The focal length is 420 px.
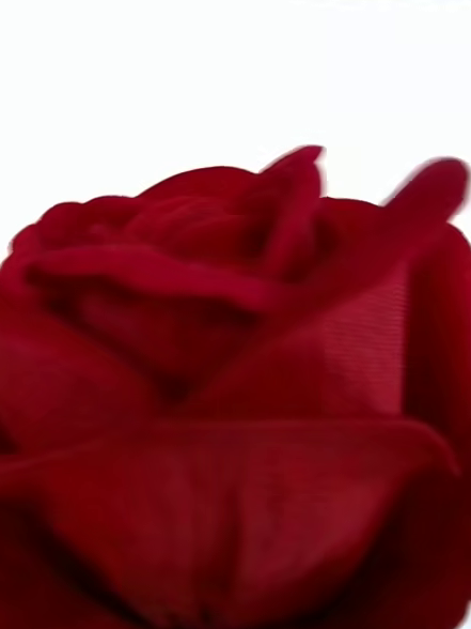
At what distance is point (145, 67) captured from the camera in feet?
0.918

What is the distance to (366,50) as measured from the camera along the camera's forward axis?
0.316 meters

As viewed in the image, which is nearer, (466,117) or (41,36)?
(41,36)

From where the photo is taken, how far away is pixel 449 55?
1.091 ft

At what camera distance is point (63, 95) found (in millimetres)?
268

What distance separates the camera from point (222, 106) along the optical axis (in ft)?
0.953

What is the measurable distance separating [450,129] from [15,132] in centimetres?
31.7

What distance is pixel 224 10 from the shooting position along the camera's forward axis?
0.293 m

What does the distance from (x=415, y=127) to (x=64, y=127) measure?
0.842ft

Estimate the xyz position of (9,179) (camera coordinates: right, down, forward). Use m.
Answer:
(-0.140, -0.084, 0.259)

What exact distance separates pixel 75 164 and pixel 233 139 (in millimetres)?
107

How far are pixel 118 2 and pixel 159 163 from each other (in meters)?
0.109

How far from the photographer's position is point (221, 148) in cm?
28.9

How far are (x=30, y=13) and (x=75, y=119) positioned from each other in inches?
2.77

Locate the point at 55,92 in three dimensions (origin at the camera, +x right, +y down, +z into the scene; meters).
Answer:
(-0.115, -0.141, 0.267)

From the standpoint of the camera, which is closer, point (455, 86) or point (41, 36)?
point (41, 36)

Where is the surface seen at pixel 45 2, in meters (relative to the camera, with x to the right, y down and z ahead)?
(-0.121, -0.199, 0.267)

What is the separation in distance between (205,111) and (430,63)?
18.8 cm

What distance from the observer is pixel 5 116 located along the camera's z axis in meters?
0.260

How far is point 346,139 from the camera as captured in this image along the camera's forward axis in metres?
0.311
